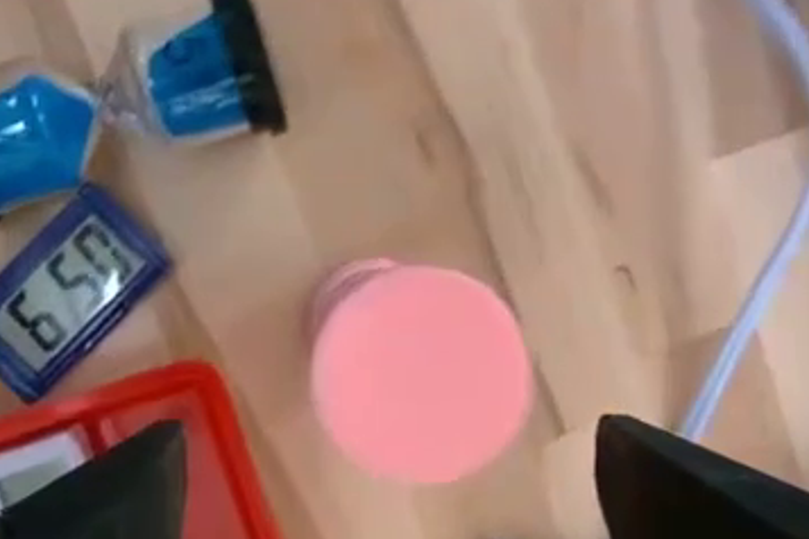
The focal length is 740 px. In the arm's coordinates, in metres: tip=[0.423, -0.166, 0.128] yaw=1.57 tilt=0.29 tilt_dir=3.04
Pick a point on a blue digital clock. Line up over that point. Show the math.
Blue digital clock: at (53, 304)
Where the gripper would land: (386, 411)
Gap right in the image ≈ -0.094 m
Gap up in the image ≈ 0.018 m
Image right, in the arm's axes = (cos(yaw), sin(yaw)) = (cos(1.57), sin(1.57)) = (0.001, 1.000)
Image up, in the arm's axes = (-sin(yaw), cos(yaw)) = (-1.000, 0.001)
Move = gap right × image right + gap up × image up = -0.094 × (0.001, 1.000) + 0.018 × (-1.000, 0.001) = (-0.018, -0.094) m
New position = tip + move = (0.423, -0.166) + (-0.018, -0.094) = (0.405, -0.260) m
Length of the move = √((-0.018)² + (-0.094)²) = 0.096 m
Lined up before moving (within 0.02 m)? 0.096 ≥ 0.02, so no
